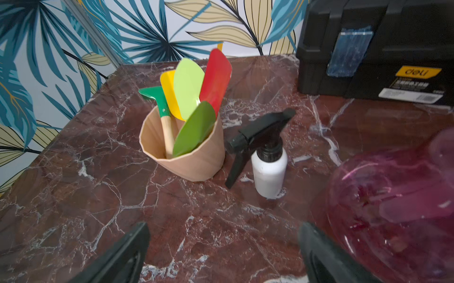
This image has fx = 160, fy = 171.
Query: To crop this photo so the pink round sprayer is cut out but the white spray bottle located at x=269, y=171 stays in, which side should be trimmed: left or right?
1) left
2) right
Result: 2)
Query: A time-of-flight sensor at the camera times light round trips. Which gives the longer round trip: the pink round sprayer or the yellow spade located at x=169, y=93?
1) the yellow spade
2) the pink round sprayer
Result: 1)
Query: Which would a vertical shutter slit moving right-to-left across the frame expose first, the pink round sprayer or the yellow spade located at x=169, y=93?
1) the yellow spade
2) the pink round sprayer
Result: 2)
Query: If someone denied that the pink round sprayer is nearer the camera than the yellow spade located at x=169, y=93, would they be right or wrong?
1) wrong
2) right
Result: 1)
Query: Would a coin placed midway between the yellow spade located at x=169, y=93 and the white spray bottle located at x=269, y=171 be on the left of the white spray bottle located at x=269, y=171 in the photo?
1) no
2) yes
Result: 2)
